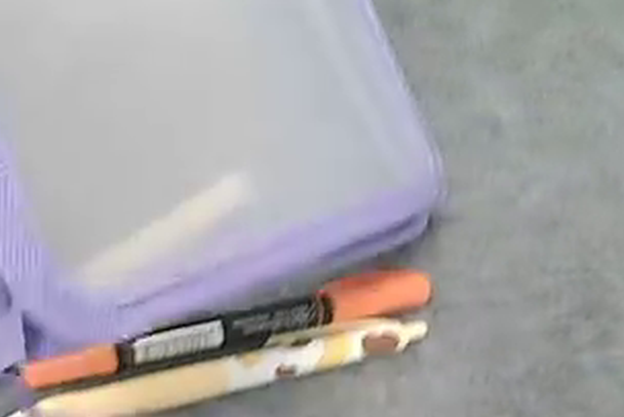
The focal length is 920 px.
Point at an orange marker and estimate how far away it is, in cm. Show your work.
Pixel: (386, 290)
Endpoints: (25, 380), (430, 281)
Apparent size = sqrt((430 - 25)^2 + (380 - 281)^2) = 417 px
Real size ≈ 14.2 cm
Distance from the camera = focal length * real size / apparent size = 920 * 14.2 / 417 = 31.3 cm
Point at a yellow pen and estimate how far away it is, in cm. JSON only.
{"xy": [337, 346], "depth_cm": 31.2}
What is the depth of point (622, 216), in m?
0.400
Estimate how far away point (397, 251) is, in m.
0.348
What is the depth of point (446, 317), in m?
0.347
